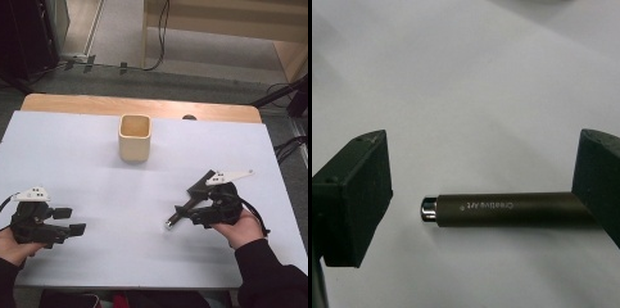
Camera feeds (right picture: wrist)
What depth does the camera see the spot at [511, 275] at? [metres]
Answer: That's 0.149 m.
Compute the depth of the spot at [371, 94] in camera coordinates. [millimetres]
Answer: Close to 243 mm.
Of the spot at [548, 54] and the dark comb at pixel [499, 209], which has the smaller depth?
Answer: The dark comb at pixel [499, 209], it seems.
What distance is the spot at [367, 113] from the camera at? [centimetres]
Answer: Around 23.4 cm.
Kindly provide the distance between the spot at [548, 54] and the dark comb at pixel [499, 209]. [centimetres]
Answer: 13.0 cm or so.
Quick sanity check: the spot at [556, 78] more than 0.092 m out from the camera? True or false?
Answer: true
